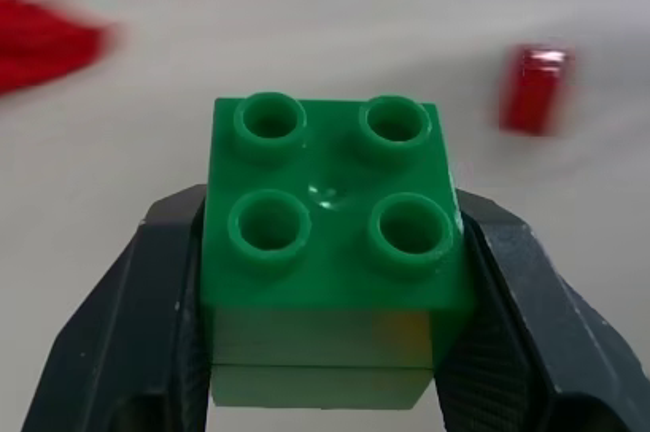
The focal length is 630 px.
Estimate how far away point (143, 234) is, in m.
0.076
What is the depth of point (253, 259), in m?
0.070
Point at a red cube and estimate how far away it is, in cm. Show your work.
Pixel: (541, 67)
Opposite edges: (524, 131), (545, 47)
Apparent size = sqrt((545 - 524)^2 + (131 - 47)^2) = 87 px
True size ≈ 4.6 cm
Distance = focal length * true size / apparent size = 630 * 4.6 / 87 = 33.3 cm
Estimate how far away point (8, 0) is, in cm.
40.6
